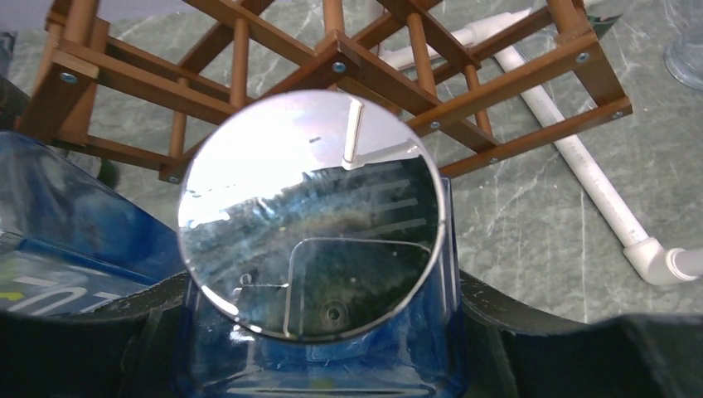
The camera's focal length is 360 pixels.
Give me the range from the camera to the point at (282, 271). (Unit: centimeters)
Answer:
8
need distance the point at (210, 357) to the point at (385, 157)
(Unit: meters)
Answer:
0.06
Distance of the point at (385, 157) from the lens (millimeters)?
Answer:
82
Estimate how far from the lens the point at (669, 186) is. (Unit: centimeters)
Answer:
44
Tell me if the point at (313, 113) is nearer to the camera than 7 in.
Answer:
yes
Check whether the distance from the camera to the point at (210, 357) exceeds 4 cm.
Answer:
yes
